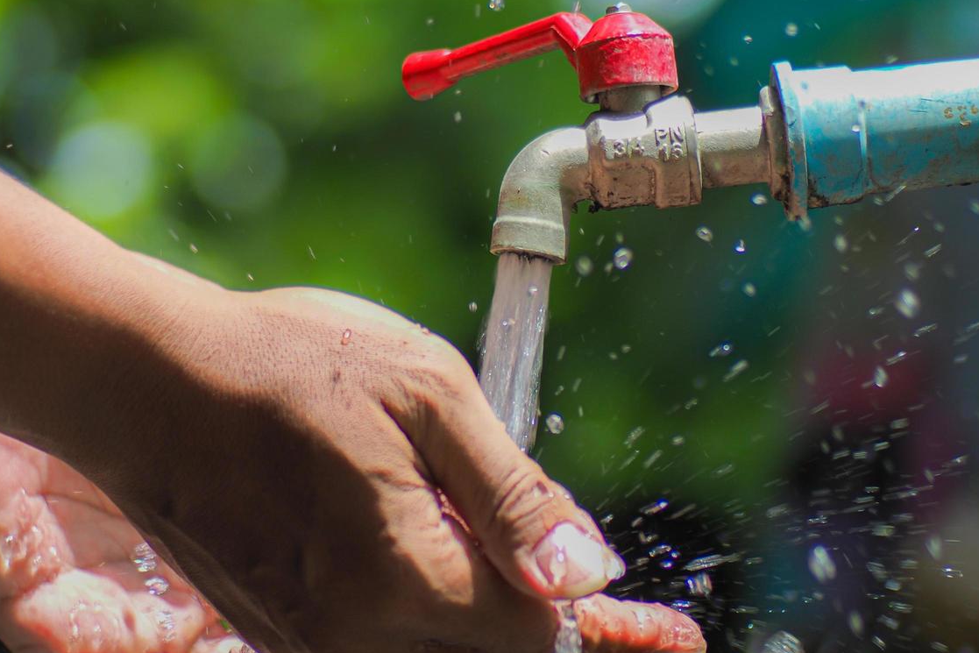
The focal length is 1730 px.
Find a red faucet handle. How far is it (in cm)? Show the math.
Position in the image: (576, 37)
Endpoints: (400, 68), (671, 45)
Size in pixels = sqrt((671 - 400)^2 + (68 - 45)^2) = 272 px
Physical size ≈ 9.0 cm
Distance from the camera = focal length * physical size / size in pixels = 1730 * 9.0 / 272 = 57.2 cm
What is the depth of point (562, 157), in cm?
57.4
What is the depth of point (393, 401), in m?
0.54
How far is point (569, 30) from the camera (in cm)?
58.2
